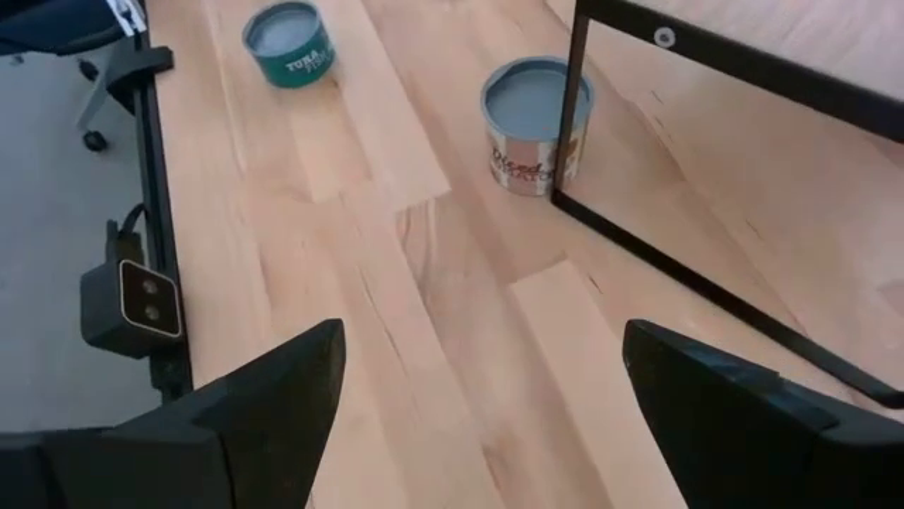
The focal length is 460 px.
Question: With respect to the tuna can located at (290, 44), does a leftward slide of the gripper in the camera image move it toward it or away from it?
[a] away from it
[b] toward it
Answer: [b] toward it

Question: Packing a shelf left to right in the order shown in the photo, does the tomato can located at (536, 125) go in after or before the tuna can located at (290, 44)?
[a] after
[b] before
Answer: [a] after

